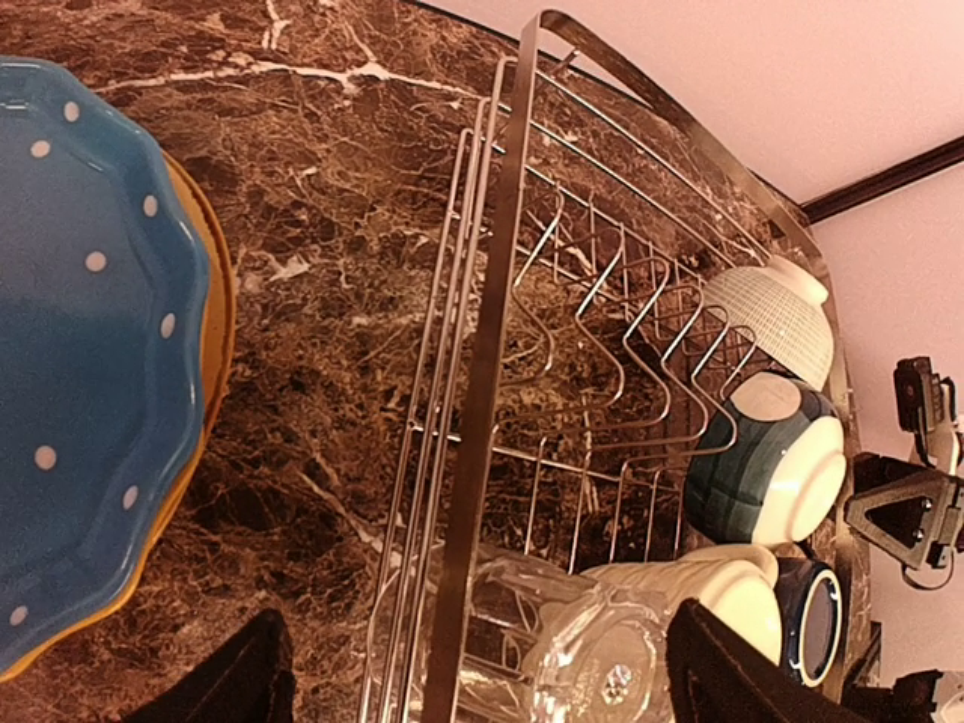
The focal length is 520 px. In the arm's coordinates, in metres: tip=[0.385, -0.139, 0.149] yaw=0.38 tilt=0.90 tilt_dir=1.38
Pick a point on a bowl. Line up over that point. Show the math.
Bowl: pixel (764, 490)
Where the gripper would land: (304, 573)
Gap right in the picture: about 0.197 m
Gap up in the picture: about 0.028 m
Picture right, in the arm's axes = (cos(yaw), sin(yaw)) = (cos(0.38), sin(0.38)) = (0.929, 0.371)
Picture up, in the arm's axes = (-sin(yaw), cos(yaw)) = (-0.371, 0.929)
Move = gap right * picture right + gap up * picture up = 0.197 * (0.929, 0.371) + 0.028 * (-0.371, 0.929) = (0.173, 0.099) m
Goal = tip + move = (0.385, -0.139) + (0.173, 0.099) = (0.558, -0.040) m
Distance to move = sqrt(0.173^2 + 0.099^2) = 0.199 m
Lined up before the move (within 0.02 m)? 0.199 >= 0.02, so no
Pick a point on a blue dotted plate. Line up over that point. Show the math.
Blue dotted plate: pixel (101, 252)
Where the gripper would land: (304, 573)
Gap right in the picture: about -0.093 m
Gap up in the picture: about 0.101 m
Picture right, in the arm's axes = (cos(yaw), sin(yaw)) = (cos(0.38), sin(0.38)) = (0.929, 0.371)
Picture up, in the arm's axes = (-sin(yaw), cos(yaw)) = (-0.371, 0.929)
Move = gap right * picture right + gap up * picture up = -0.093 * (0.929, 0.371) + 0.101 * (-0.371, 0.929) = (-0.124, 0.059) m
Goal = tip + move = (0.385, -0.139) + (-0.124, 0.059) = (0.261, -0.080) m
Distance to move = sqrt((-0.124)^2 + 0.059^2) = 0.137 m
Lined up before the move (within 0.02 m)? 0.137 >= 0.02, so no
